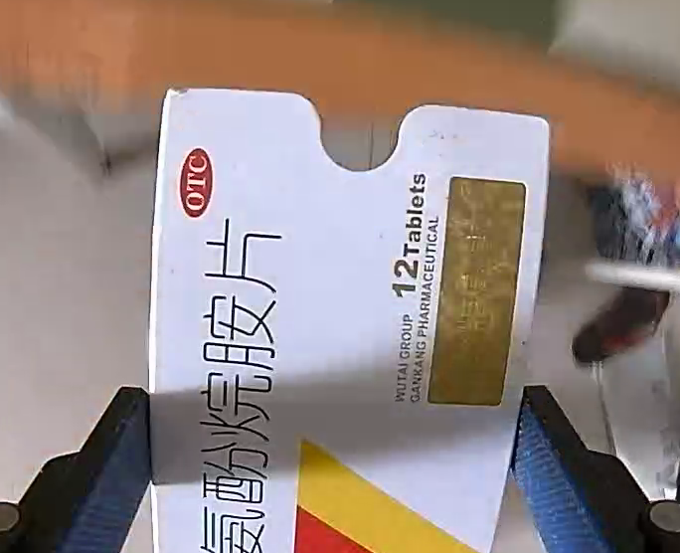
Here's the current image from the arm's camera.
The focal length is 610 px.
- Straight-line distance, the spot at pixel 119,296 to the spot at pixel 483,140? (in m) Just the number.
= 0.811
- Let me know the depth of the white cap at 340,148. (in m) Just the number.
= Not visible.
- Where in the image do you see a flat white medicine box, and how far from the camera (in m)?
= 342,404, 0.103 metres
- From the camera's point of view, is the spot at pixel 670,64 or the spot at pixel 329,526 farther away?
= spot at pixel 670,64
